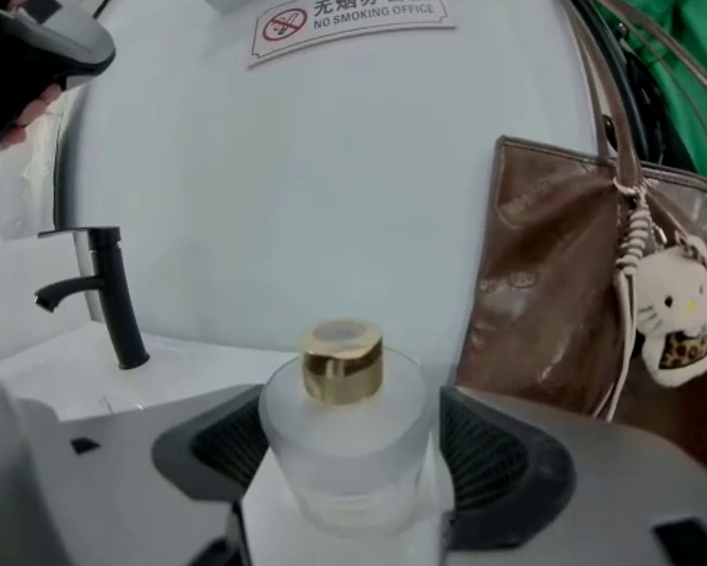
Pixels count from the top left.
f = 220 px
- I'd like to know the distance between the surface at <441, 152> and the surface at <202, 116>.
- 314 millimetres
- What's the as-the-crow-flies distance from the surface at <409, 303> to the surface at <486, 126>?
- 186 millimetres
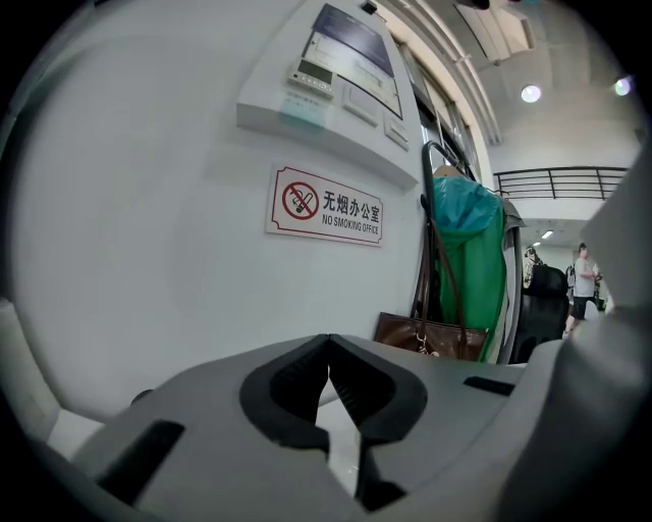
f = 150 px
- I'd like to know the distance between the no-smoking sign at <327, 207> and the surface at <425, 322>.
- 343 millimetres
- What's the as-the-crow-flies distance from the surface at <295, 180> to the surface at <377, 263>?
- 241 millimetres
